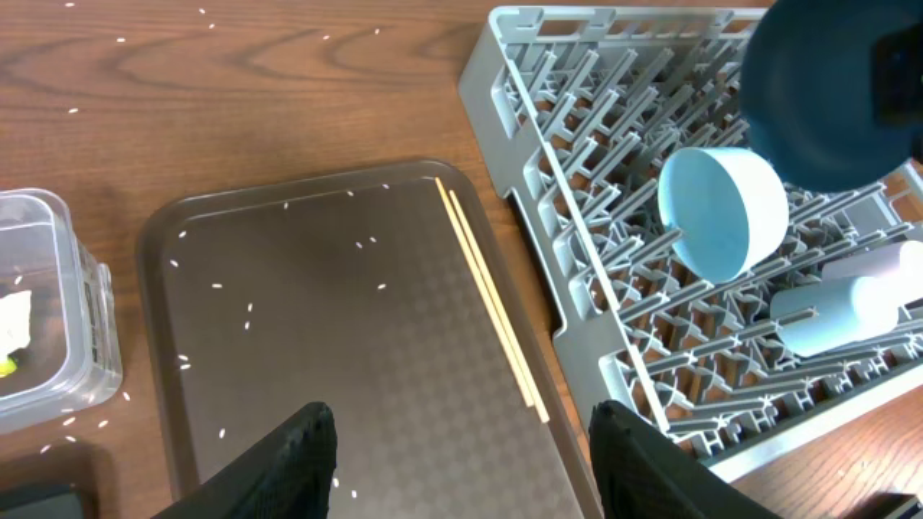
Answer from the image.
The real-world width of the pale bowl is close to four inches.
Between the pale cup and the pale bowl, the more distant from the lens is the pale cup.
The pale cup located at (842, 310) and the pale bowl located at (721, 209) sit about eight inches from each other.
